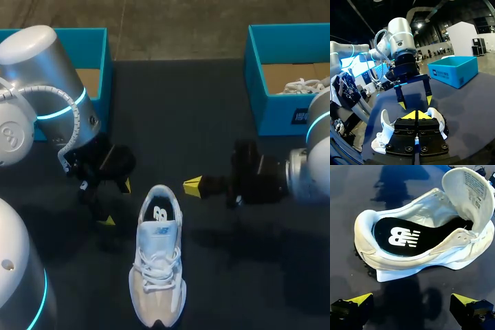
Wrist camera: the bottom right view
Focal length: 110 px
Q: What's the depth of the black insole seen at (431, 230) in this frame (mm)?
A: 174 millimeters.
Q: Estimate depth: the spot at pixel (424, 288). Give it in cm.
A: About 18.9 centimeters.
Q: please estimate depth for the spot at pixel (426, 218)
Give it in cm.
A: Maybe 18.2 centimeters.
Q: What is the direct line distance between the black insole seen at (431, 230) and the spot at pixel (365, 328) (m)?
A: Just about 0.217 meters.
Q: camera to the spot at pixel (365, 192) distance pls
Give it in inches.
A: Roughly 11.1 inches.
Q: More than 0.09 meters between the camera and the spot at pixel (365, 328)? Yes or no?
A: yes
